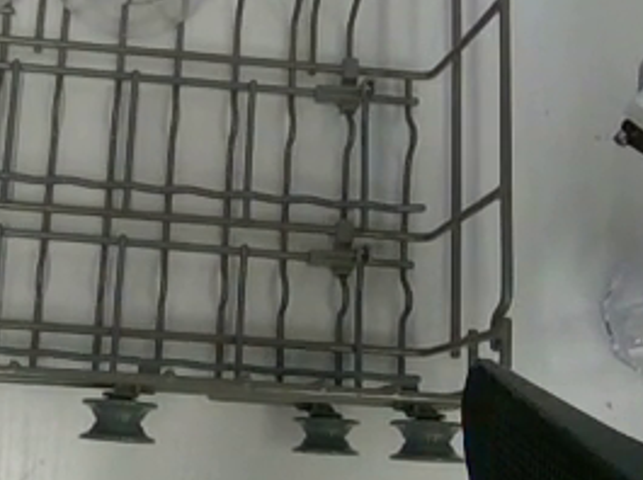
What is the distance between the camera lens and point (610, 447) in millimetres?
112

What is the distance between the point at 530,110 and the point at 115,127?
214 mm

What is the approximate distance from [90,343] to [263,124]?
0.137m

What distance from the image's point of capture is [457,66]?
481 mm

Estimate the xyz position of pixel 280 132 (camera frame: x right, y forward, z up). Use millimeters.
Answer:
(-22, 477, 53)

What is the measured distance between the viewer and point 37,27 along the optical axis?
0.459 metres

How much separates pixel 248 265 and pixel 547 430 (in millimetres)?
344

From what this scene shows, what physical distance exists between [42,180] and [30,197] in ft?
0.035

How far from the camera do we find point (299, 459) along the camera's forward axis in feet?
1.463

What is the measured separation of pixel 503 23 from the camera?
41.5 centimetres

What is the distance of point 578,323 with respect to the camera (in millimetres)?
492

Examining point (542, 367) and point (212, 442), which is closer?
point (212, 442)

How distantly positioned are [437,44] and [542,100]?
6.1 cm

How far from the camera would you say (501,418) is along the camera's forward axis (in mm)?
135

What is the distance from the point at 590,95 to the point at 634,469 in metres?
0.440

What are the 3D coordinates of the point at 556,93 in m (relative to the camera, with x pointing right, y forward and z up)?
(0.120, 0.517, 0.076)

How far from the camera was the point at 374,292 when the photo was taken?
18.49 inches

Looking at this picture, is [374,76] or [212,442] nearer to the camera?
[212,442]

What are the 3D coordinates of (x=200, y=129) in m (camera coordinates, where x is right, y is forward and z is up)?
(-0.060, 0.468, 0.054)

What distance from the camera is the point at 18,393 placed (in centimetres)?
42.3
